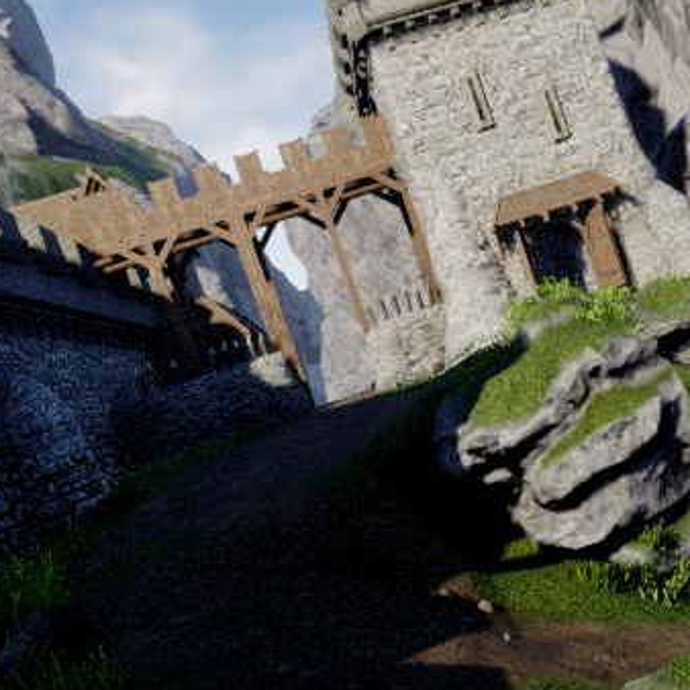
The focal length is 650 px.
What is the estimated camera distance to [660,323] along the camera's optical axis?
16.4 metres

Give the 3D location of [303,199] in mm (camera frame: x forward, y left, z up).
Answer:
(31634, 1681, 6700)

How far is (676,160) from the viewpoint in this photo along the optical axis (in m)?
35.5

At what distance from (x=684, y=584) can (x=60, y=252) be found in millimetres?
25929

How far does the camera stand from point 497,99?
2813 cm

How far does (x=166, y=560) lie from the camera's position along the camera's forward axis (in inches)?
537

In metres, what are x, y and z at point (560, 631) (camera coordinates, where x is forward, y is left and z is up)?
(11.15, -3.93, -5.25)

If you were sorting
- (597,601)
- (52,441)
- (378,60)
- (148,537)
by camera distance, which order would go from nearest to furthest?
(597,601) → (148,537) → (52,441) → (378,60)

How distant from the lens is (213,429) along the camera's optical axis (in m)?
30.2

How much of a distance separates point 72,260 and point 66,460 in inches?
442

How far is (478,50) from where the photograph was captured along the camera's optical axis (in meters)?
28.3

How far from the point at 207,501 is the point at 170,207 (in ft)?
59.4

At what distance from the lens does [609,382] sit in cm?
1418

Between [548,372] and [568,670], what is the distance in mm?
6500

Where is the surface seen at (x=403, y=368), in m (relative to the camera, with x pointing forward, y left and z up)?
(30.02, -2.82, -1.12)

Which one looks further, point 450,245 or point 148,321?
point 148,321

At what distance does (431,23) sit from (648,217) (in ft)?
40.6

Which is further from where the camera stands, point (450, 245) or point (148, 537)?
point (450, 245)

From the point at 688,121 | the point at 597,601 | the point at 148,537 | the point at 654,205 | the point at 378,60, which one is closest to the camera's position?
the point at 597,601

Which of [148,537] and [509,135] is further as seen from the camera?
[509,135]

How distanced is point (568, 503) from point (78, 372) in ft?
71.8

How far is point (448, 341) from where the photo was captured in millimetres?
28469

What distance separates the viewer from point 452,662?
9360 mm
